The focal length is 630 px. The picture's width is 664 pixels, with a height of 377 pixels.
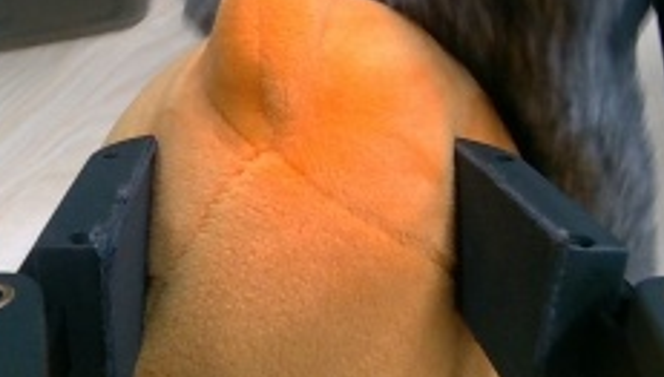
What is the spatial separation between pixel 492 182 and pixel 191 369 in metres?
0.047

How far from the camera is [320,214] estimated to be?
88mm

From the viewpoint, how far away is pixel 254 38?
0.089 m

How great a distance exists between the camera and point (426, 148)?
9.4 cm

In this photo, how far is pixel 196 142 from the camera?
0.092 metres

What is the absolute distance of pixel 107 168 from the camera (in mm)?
86

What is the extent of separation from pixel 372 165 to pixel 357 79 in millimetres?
13

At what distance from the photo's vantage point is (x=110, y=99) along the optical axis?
28.0 cm

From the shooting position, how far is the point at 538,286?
0.074m

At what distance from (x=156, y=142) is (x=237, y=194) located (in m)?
0.018

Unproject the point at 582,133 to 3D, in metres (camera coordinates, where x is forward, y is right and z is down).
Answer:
(0.121, 0.045, -0.010)

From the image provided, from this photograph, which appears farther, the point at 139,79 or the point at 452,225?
the point at 139,79

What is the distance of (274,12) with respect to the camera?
0.090m

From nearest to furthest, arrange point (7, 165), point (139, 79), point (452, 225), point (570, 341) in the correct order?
point (570, 341) < point (452, 225) < point (7, 165) < point (139, 79)

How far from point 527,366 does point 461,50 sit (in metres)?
0.059

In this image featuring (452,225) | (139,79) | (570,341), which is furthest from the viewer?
(139,79)

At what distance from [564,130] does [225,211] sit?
2.66 inches

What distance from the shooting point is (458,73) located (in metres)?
0.113

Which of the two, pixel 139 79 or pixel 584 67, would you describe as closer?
pixel 584 67

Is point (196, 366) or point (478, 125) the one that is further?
point (478, 125)

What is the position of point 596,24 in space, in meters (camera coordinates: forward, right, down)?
(0.109, 0.044, -0.028)

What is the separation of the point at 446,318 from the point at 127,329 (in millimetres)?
44

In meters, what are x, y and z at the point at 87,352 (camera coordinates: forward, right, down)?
(0.071, -0.029, 0.019)
